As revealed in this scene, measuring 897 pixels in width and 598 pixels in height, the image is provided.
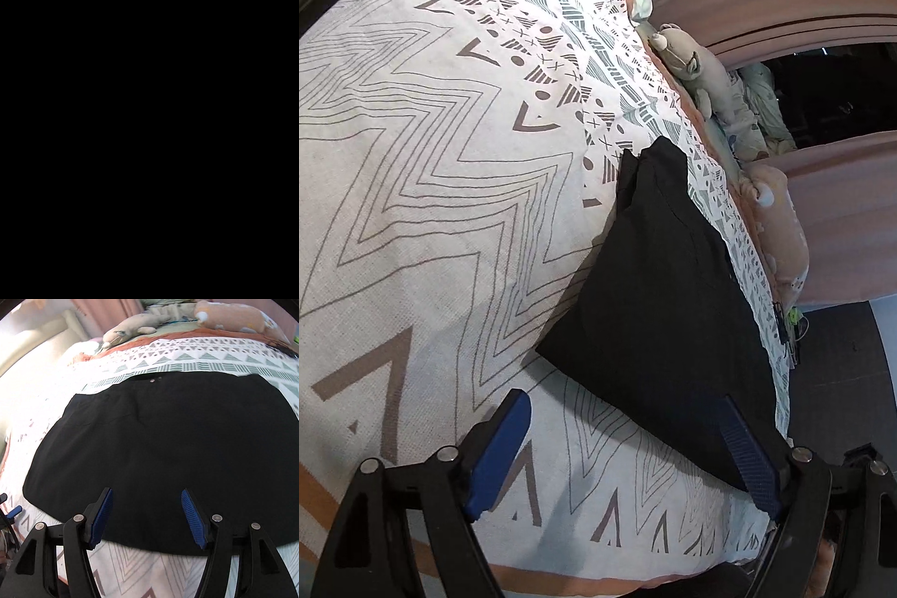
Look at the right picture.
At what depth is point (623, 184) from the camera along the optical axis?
0.260m

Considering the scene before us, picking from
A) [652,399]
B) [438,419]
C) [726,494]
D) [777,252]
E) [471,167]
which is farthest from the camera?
[777,252]

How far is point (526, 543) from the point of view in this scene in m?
0.100

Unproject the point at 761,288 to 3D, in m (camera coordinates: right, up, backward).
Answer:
(0.502, 0.039, -0.821)

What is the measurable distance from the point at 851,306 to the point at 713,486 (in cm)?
229.2

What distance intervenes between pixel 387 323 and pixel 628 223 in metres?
0.181

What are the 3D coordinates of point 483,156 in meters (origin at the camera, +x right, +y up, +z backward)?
(-0.064, 0.079, -0.142)

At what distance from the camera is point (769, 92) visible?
113.3 cm

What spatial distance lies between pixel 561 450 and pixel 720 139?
1.355 metres

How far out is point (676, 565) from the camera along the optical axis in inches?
7.26

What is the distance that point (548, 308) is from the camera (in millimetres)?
154

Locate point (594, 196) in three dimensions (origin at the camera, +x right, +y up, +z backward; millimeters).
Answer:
(-4, 81, -225)

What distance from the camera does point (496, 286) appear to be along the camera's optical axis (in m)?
0.127

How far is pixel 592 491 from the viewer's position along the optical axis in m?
0.146

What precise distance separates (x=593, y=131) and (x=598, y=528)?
32.4 cm

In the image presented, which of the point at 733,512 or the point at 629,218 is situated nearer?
the point at 629,218

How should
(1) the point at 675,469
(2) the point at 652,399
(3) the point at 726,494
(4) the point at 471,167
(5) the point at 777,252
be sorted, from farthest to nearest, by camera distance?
(5) the point at 777,252
(3) the point at 726,494
(1) the point at 675,469
(2) the point at 652,399
(4) the point at 471,167

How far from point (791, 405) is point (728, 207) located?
158.4 cm

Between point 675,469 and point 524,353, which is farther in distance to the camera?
point 675,469

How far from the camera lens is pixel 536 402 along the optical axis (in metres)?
0.135

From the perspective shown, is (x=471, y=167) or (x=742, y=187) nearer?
(x=471, y=167)

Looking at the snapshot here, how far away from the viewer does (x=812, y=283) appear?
1.590m

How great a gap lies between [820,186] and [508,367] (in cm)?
179.9
